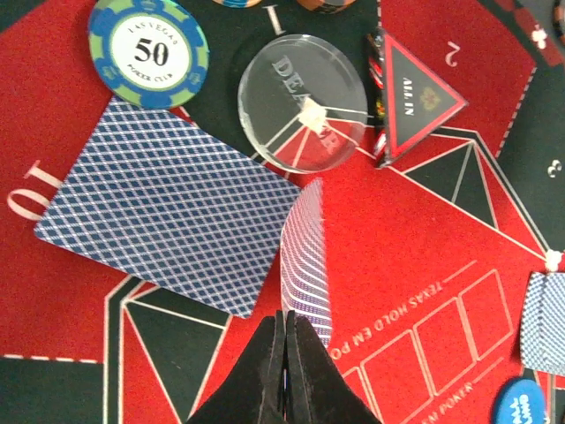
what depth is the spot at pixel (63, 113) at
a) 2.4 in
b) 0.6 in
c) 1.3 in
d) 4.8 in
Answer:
d
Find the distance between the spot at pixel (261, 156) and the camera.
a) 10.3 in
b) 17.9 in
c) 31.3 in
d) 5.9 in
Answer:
d
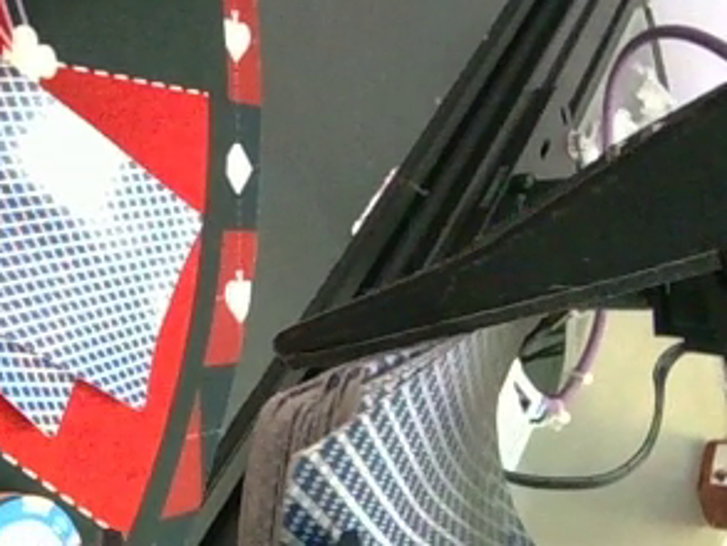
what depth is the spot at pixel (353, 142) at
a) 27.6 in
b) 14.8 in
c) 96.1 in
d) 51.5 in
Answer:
b
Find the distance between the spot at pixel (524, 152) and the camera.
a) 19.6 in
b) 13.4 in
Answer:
a
